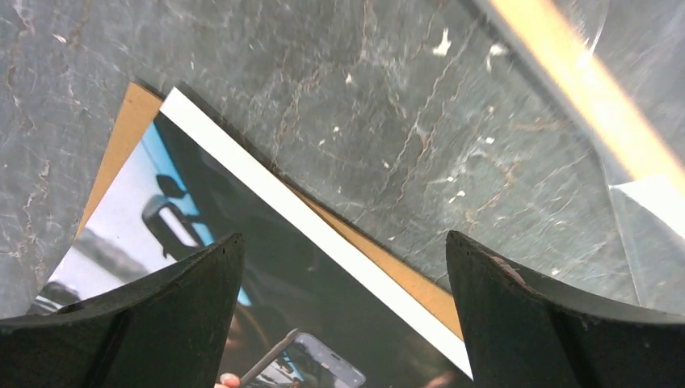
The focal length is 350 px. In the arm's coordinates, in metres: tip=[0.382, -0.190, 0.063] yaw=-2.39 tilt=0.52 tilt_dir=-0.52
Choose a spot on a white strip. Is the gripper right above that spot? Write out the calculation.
White strip: at (179, 109)
Spot straight below the gripper: (359, 193)
Error right in the image ≈ -0.096 m
Error up in the image ≈ 0.046 m
Image right, in the arm's axes = (cos(yaw), sin(yaw)) = (cos(-2.39), sin(-2.39)) = (-0.731, -0.683)
Image up, in the arm's axes = (-sin(yaw), cos(yaw)) = (0.683, -0.731)
Move = error right × image right + error up × image up = -0.096 × (-0.731, -0.683) + 0.046 × (0.683, -0.731) = (0.102, 0.032) m
New position = tip + move = (0.382, -0.190) + (0.102, 0.032) = (0.484, -0.158) m
Length of the move = √(0.102² + 0.032²) = 0.107 m
Lined up (within 0.02 m)? 0.107 ≥ 0.02, so no
